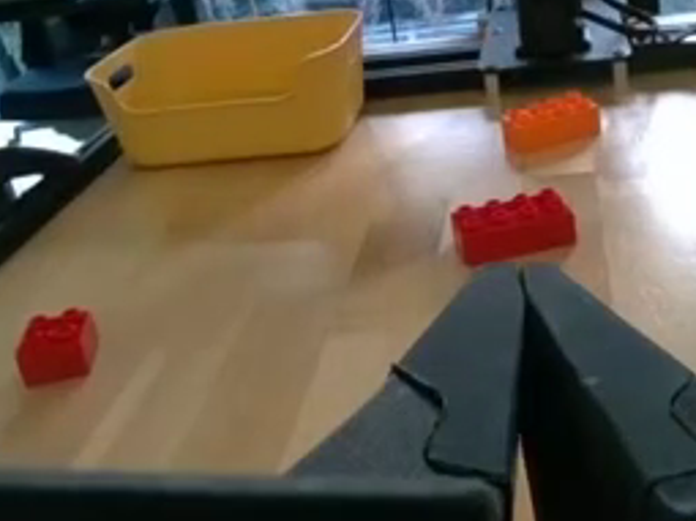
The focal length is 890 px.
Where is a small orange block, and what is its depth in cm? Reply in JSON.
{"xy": [552, 124], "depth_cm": 63.1}
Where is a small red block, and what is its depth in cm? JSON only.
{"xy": [55, 350], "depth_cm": 43.9}
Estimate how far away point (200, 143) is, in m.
0.679
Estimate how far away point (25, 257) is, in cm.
58.4
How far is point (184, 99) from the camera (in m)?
0.779
